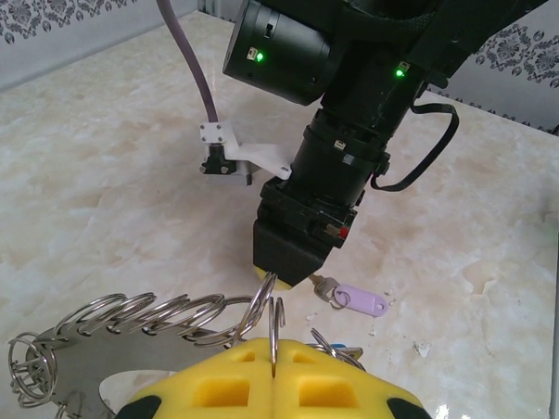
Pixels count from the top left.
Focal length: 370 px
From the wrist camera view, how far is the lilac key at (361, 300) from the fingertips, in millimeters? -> The lilac key at (361, 300) is 253mm away.
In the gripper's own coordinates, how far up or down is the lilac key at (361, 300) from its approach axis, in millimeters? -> The gripper should go 135mm down.
